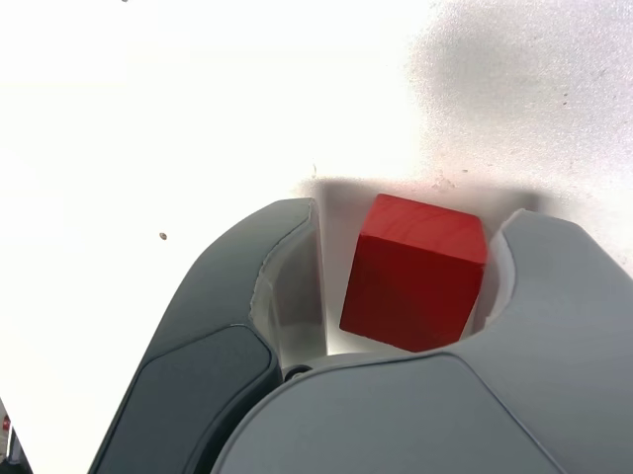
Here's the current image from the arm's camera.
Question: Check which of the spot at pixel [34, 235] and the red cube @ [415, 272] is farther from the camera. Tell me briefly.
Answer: The spot at pixel [34, 235] lies farther out.

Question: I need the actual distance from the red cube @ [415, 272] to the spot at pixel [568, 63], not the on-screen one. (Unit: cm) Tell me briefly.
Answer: They're about 7.9 centimeters apart.

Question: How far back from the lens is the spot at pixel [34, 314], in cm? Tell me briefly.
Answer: Looks like 26.6 centimeters.

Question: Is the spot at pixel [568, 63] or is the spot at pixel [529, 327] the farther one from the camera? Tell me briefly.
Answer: The spot at pixel [568, 63] is the more distant one.

